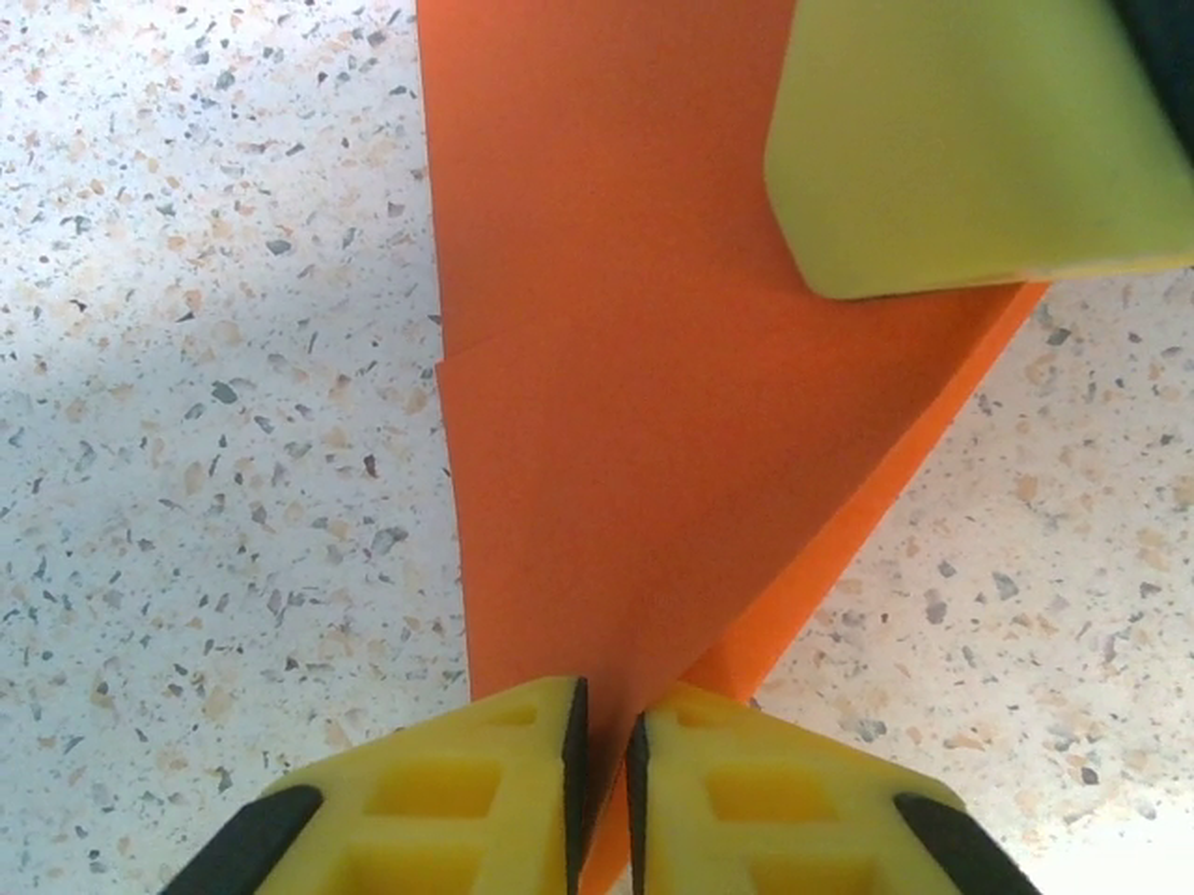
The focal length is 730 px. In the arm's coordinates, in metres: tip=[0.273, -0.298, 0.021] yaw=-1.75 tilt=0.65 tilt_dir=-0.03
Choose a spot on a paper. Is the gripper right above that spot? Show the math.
Paper: at (635, 371)
Spot straight below the gripper: (607, 712)
Offset right in the image ≈ 0.004 m
Offset up in the image ≈ 0.046 m
Image right, in the arm's axes = (cos(yaw), sin(yaw)) = (cos(-1.75), sin(-1.75)) = (-0.178, -0.984)
Image up, in the arm's axes = (-sin(yaw), cos(yaw)) = (0.984, -0.178)
Move = offset right × image right + offset up × image up = 0.004 × (-0.178, -0.984) + 0.046 × (0.984, -0.178) = (0.045, -0.012) m
Target = tip + move = (0.273, -0.298) + (0.045, -0.012) = (0.318, -0.310) m
Distance to move = √(0.045² + (-0.012)²) = 0.047 m
Lined up (within 0.02 m)? 0.047 ≥ 0.02, so no
